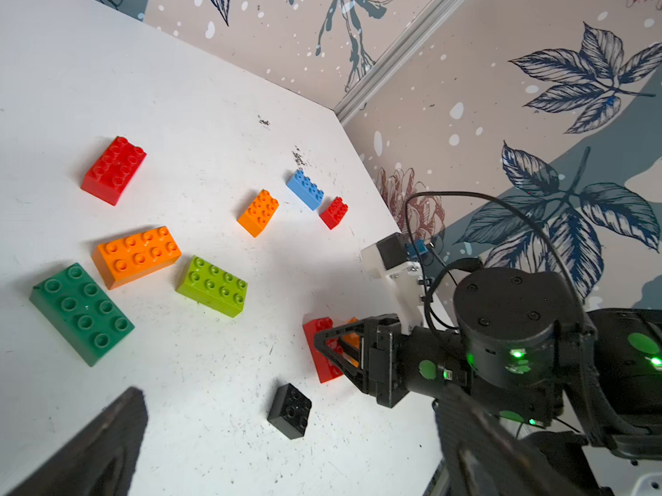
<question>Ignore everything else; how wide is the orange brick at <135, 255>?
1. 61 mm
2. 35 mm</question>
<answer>2</answer>
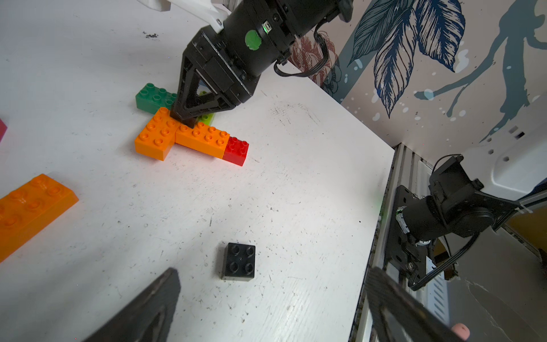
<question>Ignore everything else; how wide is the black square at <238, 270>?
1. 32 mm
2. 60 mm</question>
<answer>1</answer>
